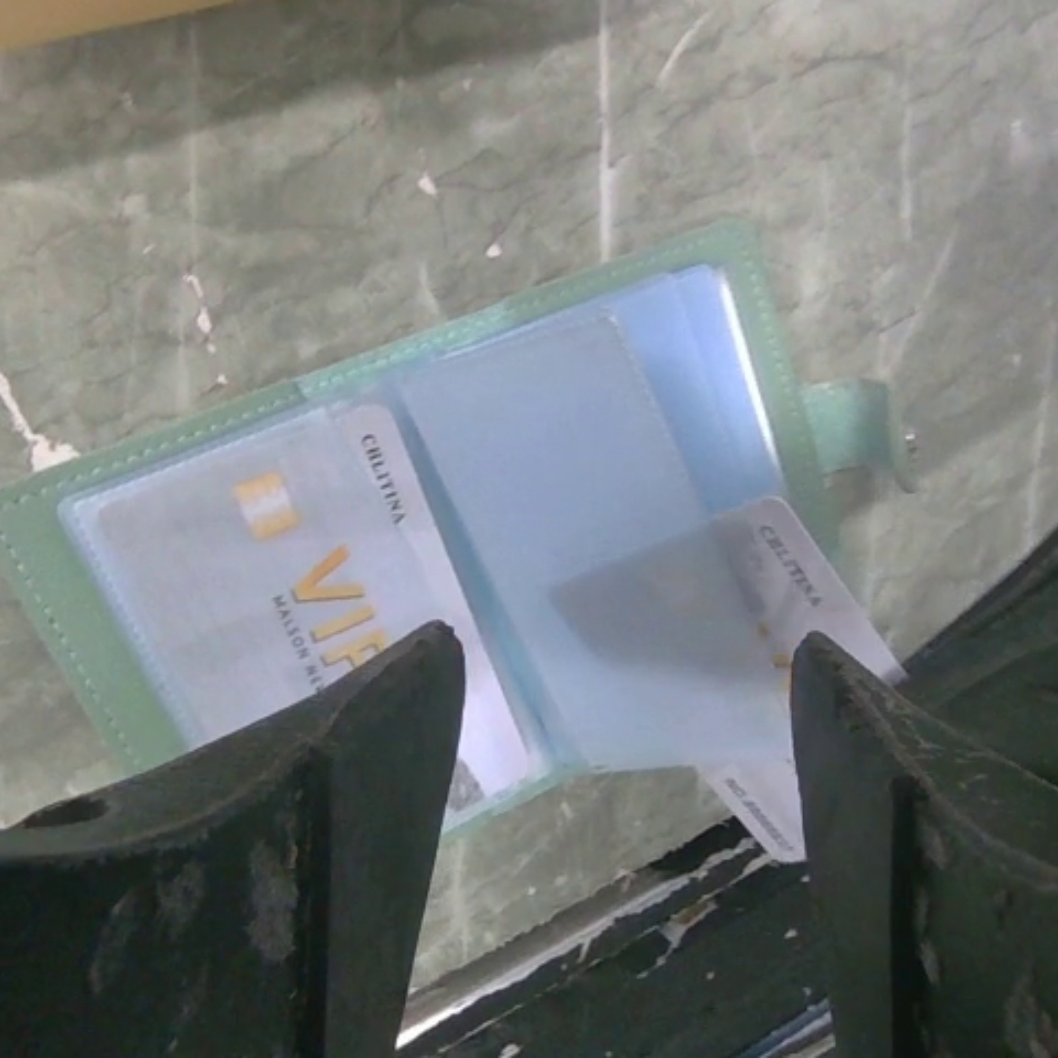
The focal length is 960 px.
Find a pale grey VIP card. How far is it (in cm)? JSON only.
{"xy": [247, 549], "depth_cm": 17.4}
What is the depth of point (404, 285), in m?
0.188
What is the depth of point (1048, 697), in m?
0.151
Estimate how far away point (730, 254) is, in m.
0.207
